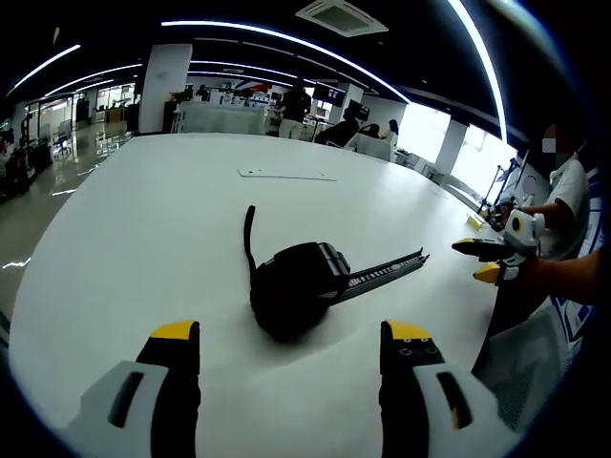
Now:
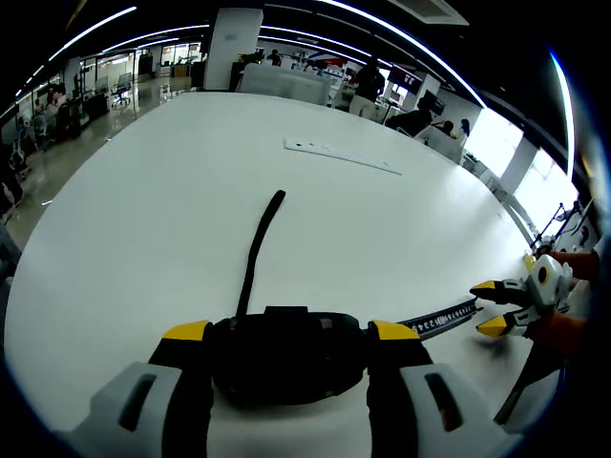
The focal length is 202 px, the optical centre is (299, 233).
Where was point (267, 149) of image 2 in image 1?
[228, 178]
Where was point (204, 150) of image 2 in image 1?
[177, 185]
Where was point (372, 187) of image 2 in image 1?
[316, 193]
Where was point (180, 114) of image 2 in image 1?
[140, 157]
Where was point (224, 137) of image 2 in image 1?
[189, 173]
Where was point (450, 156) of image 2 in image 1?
[380, 156]
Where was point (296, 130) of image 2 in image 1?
[241, 160]
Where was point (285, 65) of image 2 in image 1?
[214, 98]
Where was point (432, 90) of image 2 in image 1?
[356, 98]
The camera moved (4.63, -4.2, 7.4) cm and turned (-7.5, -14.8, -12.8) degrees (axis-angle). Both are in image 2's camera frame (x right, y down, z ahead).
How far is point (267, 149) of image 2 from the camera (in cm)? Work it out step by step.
Same point in image 1: (228, 178)
Lens distortion: too large to triangulate
Estimated depth ≈ 35.6 cm
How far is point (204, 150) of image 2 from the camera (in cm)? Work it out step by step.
Same point in image 1: (177, 185)
Lens distortion: too large to triangulate
Estimated depth ≈ 31.1 cm
